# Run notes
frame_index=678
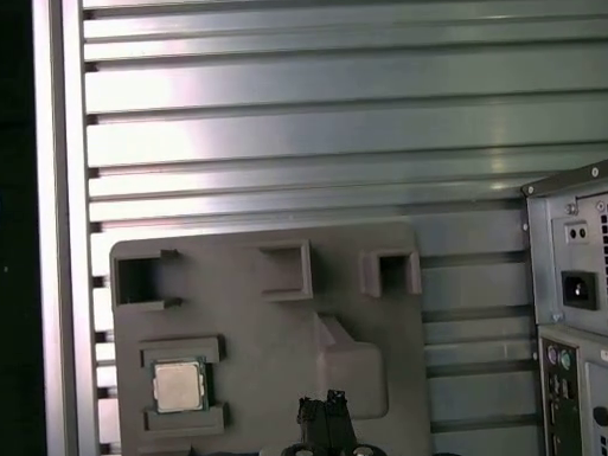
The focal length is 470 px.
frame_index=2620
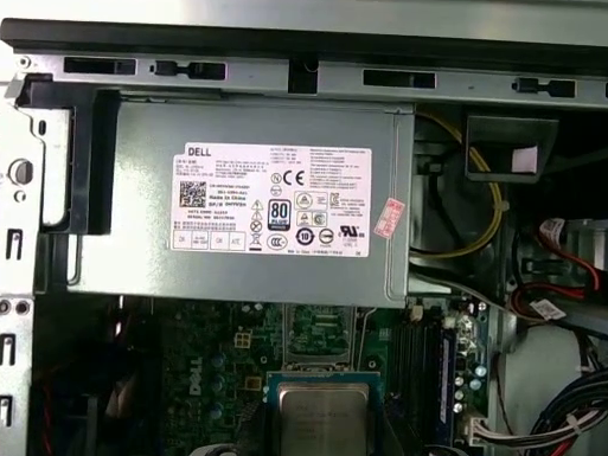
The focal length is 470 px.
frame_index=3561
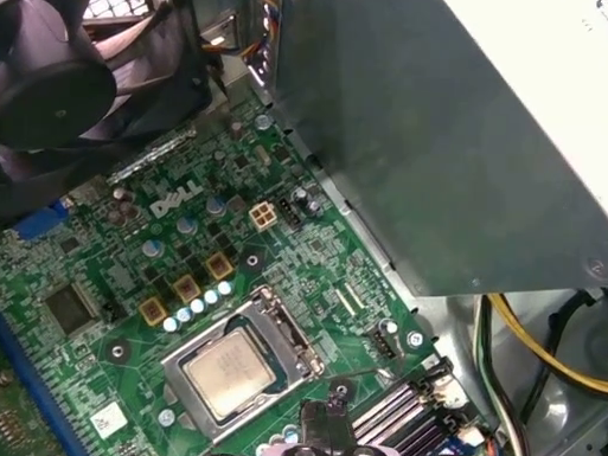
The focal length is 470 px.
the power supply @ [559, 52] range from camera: 10.1 centimetres
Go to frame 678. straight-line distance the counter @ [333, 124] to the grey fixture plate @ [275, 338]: 16.3 centimetres
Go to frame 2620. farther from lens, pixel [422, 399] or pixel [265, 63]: pixel [422, 399]
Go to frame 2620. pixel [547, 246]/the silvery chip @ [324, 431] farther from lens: pixel [547, 246]
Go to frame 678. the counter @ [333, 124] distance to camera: 35.1 centimetres
